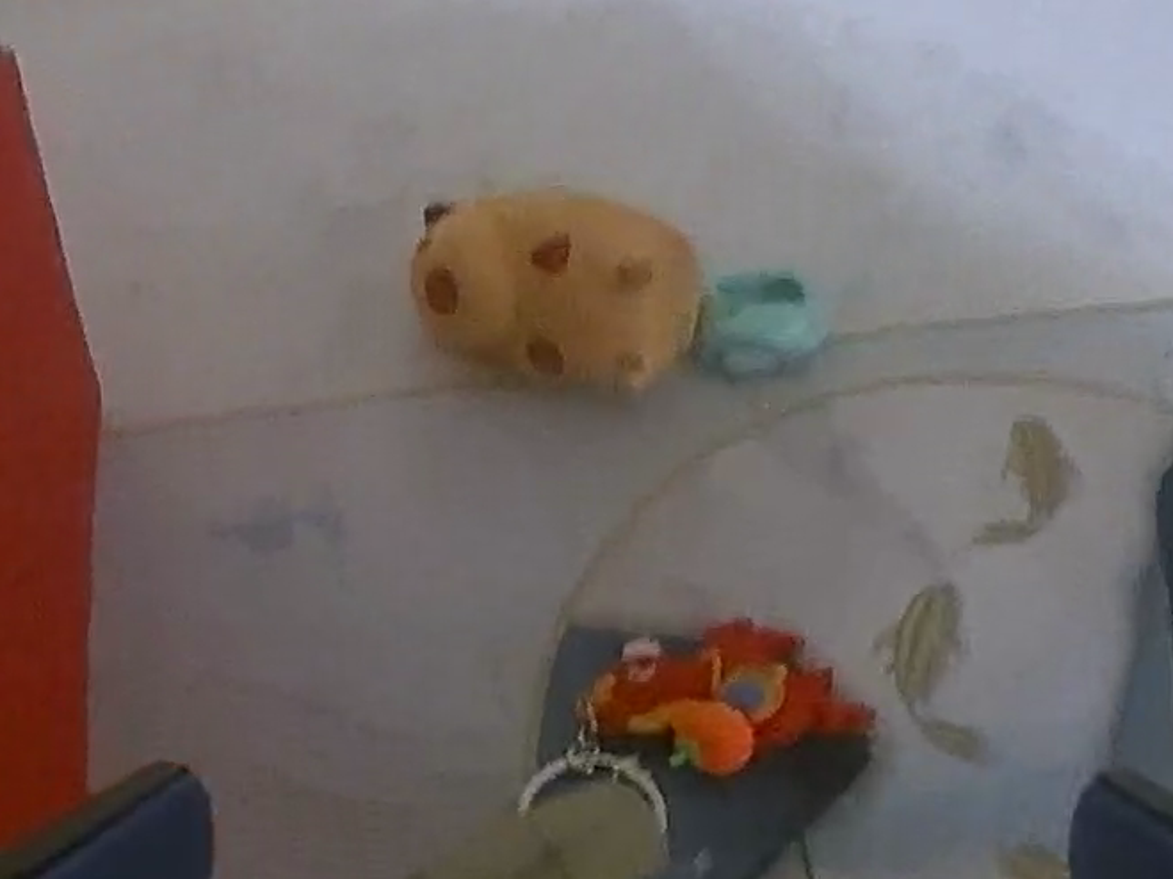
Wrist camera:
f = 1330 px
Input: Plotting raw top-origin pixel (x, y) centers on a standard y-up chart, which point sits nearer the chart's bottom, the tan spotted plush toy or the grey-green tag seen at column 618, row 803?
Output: The tan spotted plush toy.
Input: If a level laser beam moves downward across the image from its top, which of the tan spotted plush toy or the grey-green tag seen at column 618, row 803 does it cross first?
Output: The tan spotted plush toy.
